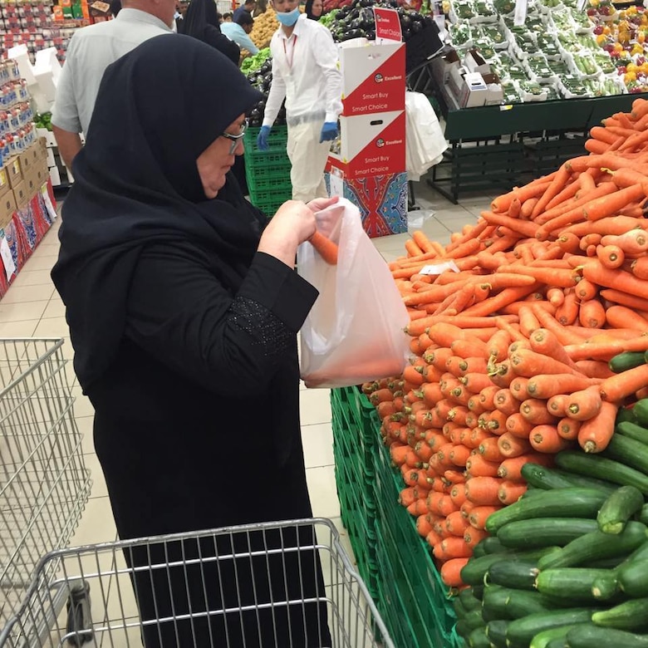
> What depth does the camera see the stacked cardboard boxes located at [373, 136] at? Tell me briefly.
Depth: 4.54 m.
> What's the biggest dimension of the stacked cardboard boxes located at [373, 136]? Answer in a sentence.
It comes to about 0.89 m.
